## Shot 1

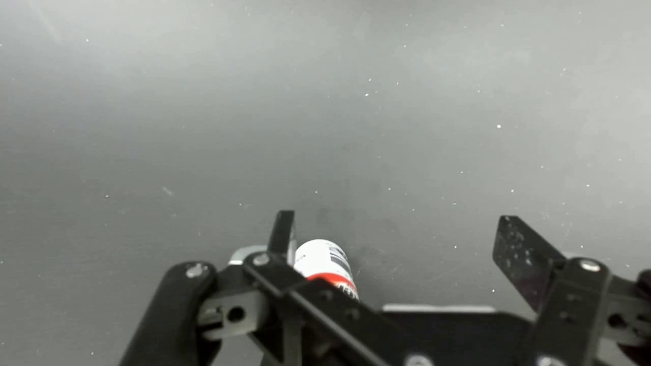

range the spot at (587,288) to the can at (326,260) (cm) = 20
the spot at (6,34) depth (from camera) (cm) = 31
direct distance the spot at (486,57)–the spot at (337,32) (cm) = 13
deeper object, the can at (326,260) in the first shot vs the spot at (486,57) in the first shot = spot at (486,57) in the first shot
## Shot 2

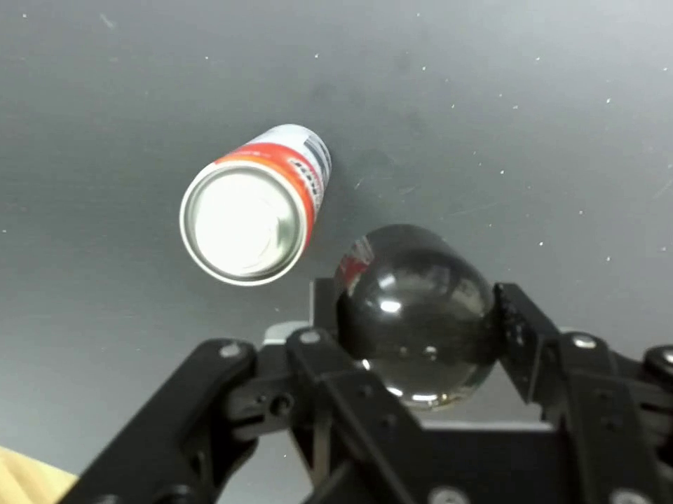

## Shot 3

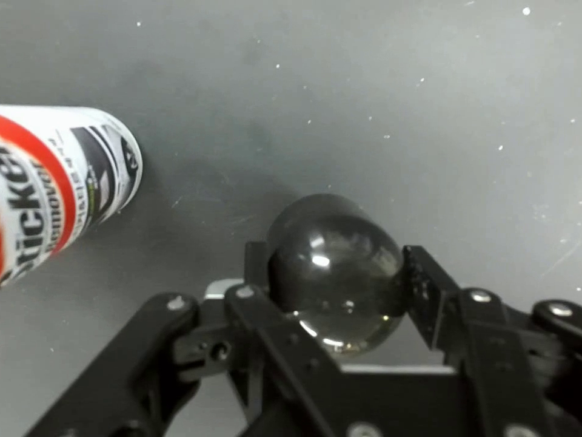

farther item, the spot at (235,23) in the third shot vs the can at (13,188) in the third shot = spot at (235,23) in the third shot
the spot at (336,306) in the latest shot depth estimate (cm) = 15
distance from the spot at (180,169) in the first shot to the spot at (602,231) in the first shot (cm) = 39
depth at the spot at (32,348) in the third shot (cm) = 24
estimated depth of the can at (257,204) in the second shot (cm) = 19
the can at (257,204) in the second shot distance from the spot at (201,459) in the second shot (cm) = 11
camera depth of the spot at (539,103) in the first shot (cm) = 33
